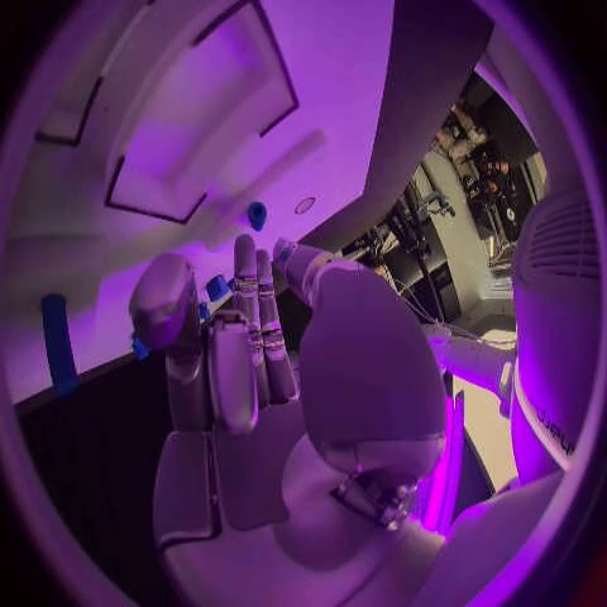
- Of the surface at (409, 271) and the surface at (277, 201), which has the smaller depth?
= surface at (277, 201)
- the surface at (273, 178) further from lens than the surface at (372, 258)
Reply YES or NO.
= NO
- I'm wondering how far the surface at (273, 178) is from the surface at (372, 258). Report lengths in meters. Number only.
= 1.442
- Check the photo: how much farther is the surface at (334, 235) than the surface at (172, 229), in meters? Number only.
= 0.295
